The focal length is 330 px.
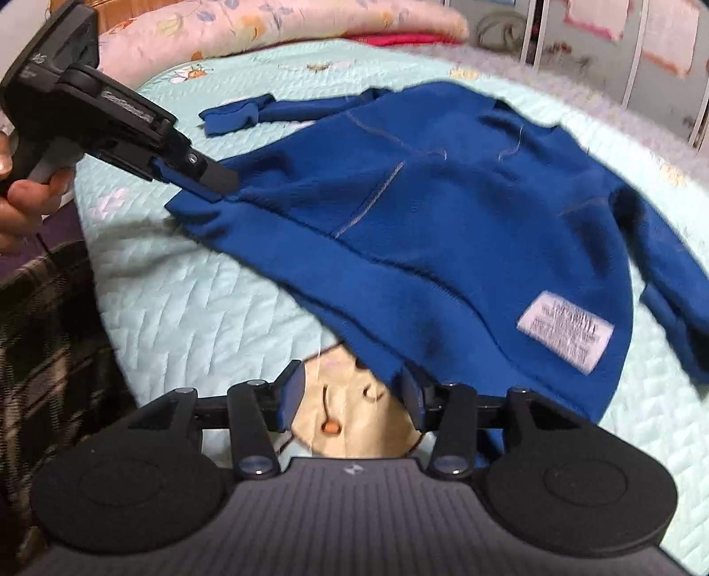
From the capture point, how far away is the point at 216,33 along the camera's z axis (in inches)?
25.27

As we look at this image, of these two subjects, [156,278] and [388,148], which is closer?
[156,278]

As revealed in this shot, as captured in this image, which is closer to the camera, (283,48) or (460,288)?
(460,288)

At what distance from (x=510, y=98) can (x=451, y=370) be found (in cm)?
67.4

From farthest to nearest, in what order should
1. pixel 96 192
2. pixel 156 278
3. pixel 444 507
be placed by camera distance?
pixel 96 192 > pixel 156 278 > pixel 444 507

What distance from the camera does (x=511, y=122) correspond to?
384 millimetres

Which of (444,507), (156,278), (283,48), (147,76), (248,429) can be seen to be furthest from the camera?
(283,48)

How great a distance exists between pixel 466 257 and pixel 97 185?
0.437 m

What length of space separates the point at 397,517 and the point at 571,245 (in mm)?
246

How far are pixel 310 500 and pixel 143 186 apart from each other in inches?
14.86

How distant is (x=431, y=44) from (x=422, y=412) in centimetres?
161.1

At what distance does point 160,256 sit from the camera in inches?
8.98

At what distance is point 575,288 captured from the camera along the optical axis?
0.189 m

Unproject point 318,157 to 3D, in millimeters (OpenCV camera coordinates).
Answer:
(-35, -126, 294)

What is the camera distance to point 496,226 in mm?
220

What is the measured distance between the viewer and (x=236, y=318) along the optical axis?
7.43 inches

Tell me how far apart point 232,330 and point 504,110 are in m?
0.518

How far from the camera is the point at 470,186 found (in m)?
0.237

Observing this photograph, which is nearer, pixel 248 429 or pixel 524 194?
pixel 248 429

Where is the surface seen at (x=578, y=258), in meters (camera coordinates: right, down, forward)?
(0.167, -0.024, 0.207)

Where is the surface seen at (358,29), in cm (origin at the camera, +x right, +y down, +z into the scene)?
(0.9, -97.4, 95.0)

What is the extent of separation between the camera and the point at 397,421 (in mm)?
149

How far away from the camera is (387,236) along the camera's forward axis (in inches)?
8.47
